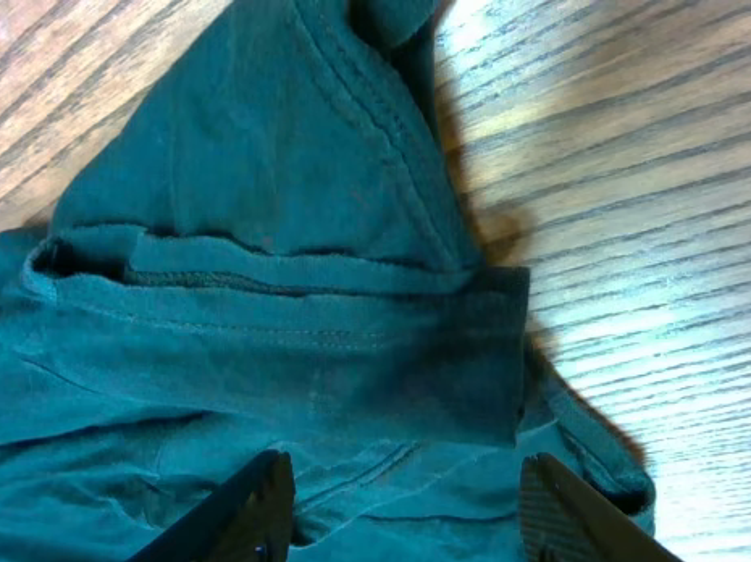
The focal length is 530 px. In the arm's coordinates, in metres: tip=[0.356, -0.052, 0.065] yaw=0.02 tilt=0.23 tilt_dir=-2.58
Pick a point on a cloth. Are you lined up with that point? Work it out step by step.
Cloth: pixel (252, 306)
Spot straight below the gripper: (446, 307)
Gap right in the image ≈ -0.056 m
Gap up in the image ≈ -0.005 m
Image right, in the arm's axes = (cos(yaw), sin(yaw)) = (cos(0.02), sin(0.02)) = (1.000, 0.020)
Image up, in the arm's axes = (-sin(yaw), cos(yaw)) = (-0.020, 1.000)
Move = gap right * image right + gap up * image up = -0.056 * (1.000, 0.020) + (-0.005) * (-0.020, 1.000) = (-0.056, -0.006) m
Goal = tip + move = (0.356, -0.052) + (-0.056, -0.006) = (0.300, -0.058) m
Distance to move = sqrt((-0.056)^2 + (-0.006)^2) = 0.056 m
Lined up (within 0.02 m)? 0.056 >= 0.02, so no
